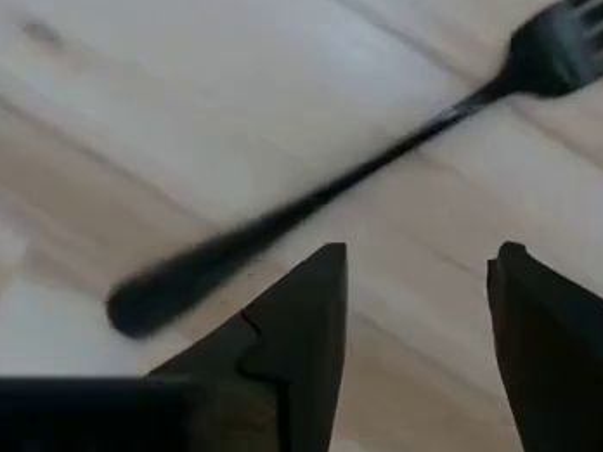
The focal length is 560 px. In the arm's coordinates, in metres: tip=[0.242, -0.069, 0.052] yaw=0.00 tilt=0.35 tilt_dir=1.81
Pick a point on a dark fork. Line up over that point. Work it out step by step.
Dark fork: pixel (428, 135)
Spot straight below the gripper: (415, 225)
Error right in the image ≈ 0.004 m
Error up in the image ≈ 0.029 m
Image right, in the arm's axes = (cos(yaw), sin(yaw)) = (cos(0.00), sin(0.00)) = (1.000, 0.000)
Image up, in the arm's axes = (-sin(yaw), cos(yaw)) = (0.000, 1.000)
Move = error right × image right + error up × image up = 0.004 × (1.000, 0.000) + 0.029 × (0.000, 1.000) = (0.004, 0.029) m
New position = tip + move = (0.242, -0.069) + (0.004, 0.029) = (0.246, -0.040) m
Length of the move = √(0.004² + 0.029²) = 0.029 m
Lined up to begin with (within 0.02 m)? 0.029 ≥ 0.02, so no
